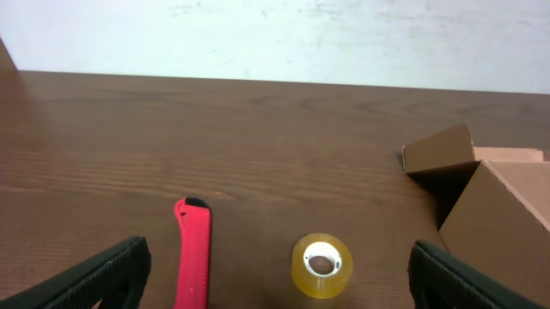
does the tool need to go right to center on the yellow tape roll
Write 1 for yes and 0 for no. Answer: 1
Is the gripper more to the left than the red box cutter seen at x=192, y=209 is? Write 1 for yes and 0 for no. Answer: 0
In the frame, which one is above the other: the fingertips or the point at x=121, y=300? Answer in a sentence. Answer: The fingertips appear above the point at x=121, y=300 in the frame.
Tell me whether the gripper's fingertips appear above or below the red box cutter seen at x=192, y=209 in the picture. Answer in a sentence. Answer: In the picture, the gripper's fingertips are below the red box cutter seen at x=192, y=209.
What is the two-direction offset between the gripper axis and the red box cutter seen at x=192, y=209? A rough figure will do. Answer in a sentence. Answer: Go 88 mm to the left and 107 mm down.
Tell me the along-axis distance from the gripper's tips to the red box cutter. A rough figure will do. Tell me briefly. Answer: Close to 164 mm.
